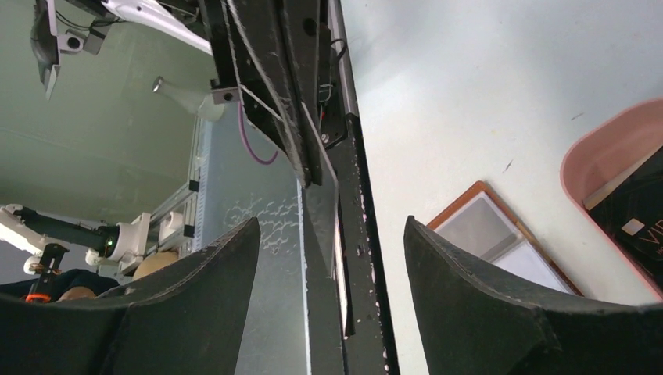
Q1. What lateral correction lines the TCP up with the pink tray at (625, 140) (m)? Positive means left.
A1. -0.234

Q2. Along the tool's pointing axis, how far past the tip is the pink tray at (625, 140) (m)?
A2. 0.115

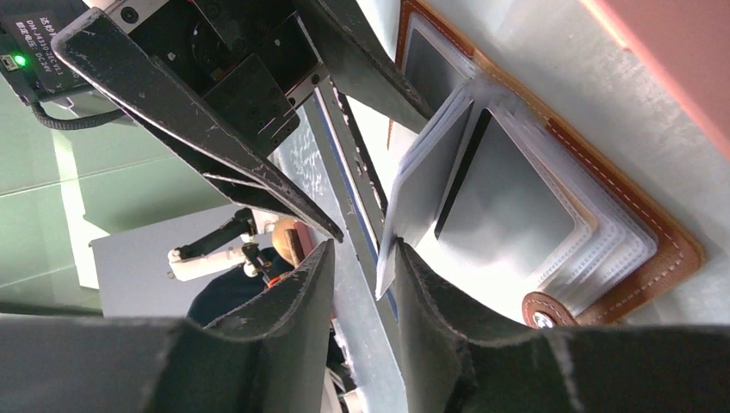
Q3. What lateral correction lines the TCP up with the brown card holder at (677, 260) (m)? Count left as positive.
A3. -0.082

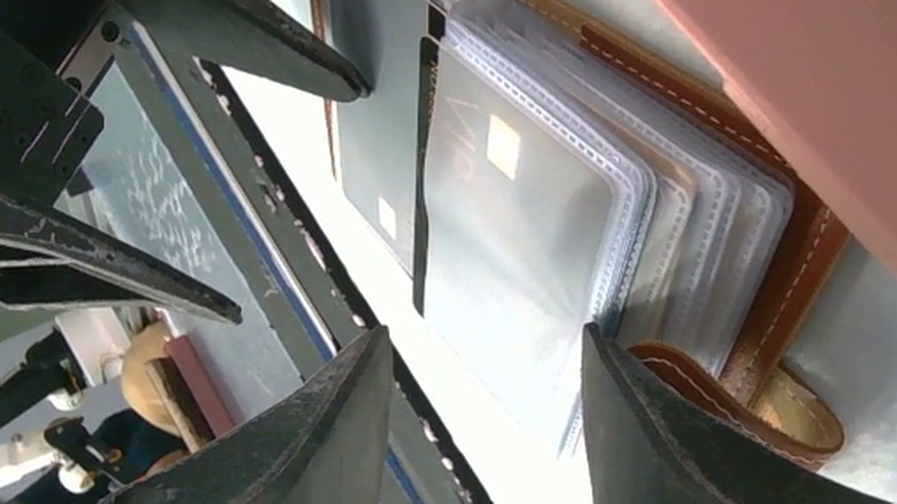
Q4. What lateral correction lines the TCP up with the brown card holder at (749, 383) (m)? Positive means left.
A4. -0.048

